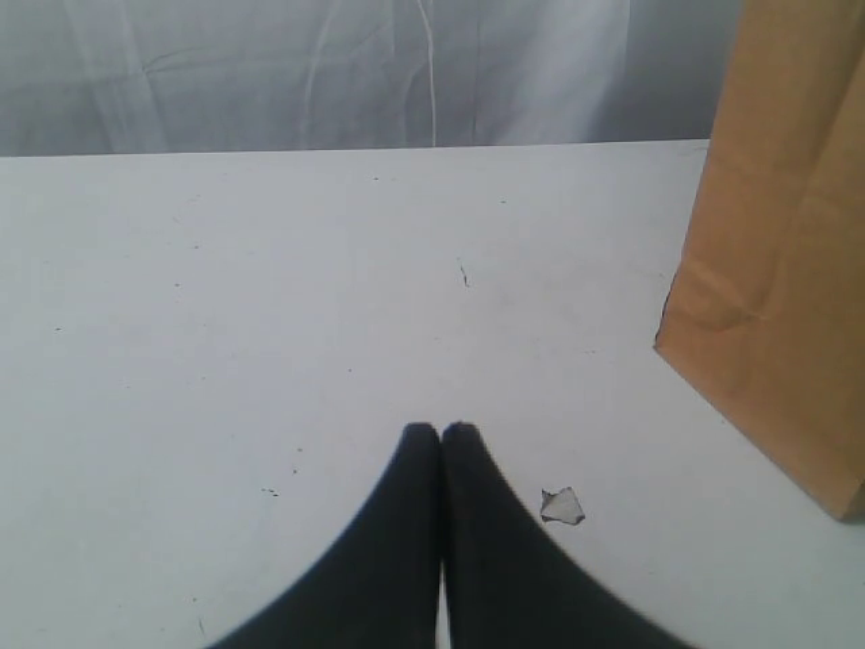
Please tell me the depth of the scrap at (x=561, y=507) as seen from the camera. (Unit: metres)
About 0.32 metres.

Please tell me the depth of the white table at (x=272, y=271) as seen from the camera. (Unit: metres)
About 0.50 metres.

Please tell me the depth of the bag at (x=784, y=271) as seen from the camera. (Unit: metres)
About 0.31 metres.

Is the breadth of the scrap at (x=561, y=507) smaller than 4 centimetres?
Yep.

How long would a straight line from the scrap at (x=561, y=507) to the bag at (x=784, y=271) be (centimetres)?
Best guess: 15 centimetres.

